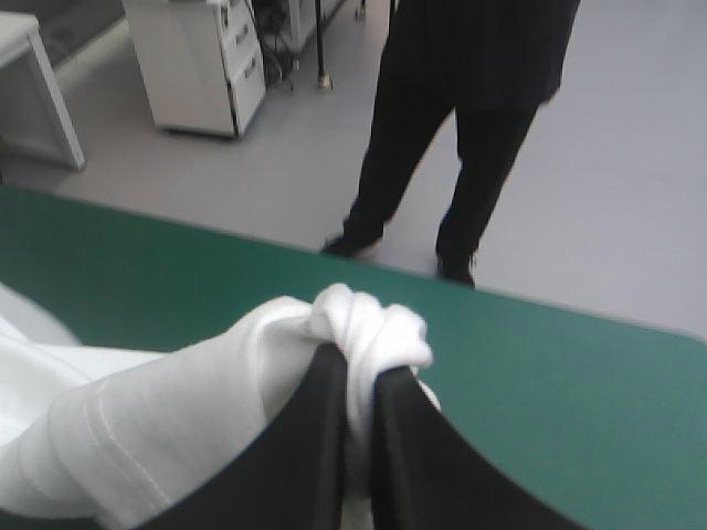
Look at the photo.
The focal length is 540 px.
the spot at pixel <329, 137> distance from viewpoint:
7.9ft.
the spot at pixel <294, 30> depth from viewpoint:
9.4ft.
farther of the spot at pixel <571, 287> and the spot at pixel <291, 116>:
The spot at pixel <291, 116>.
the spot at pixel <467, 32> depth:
3.7ft.
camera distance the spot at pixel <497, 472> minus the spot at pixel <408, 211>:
-6.4ft.
